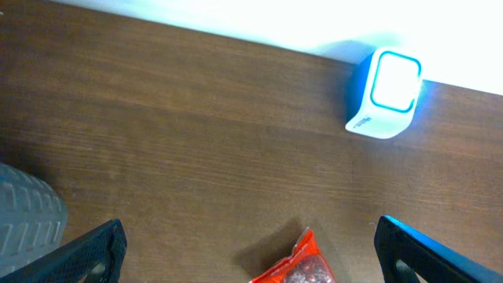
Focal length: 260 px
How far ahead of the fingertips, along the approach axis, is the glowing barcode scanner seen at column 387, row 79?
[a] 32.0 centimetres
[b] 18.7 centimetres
[a] 32.0 centimetres

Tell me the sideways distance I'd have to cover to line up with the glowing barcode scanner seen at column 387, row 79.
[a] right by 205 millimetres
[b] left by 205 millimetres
[a] right by 205 millimetres

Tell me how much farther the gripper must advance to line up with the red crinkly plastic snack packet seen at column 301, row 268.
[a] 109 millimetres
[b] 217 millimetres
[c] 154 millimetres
[c] 154 millimetres

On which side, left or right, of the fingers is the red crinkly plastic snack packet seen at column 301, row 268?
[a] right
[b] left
[a] right

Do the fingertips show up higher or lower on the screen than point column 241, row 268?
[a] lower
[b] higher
[b] higher

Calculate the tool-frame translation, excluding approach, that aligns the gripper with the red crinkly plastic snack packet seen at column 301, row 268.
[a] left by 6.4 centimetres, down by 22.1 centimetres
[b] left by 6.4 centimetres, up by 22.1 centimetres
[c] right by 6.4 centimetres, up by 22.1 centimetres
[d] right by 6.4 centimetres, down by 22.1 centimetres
[d] right by 6.4 centimetres, down by 22.1 centimetres

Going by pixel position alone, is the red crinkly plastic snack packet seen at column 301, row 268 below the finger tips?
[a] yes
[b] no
[a] yes

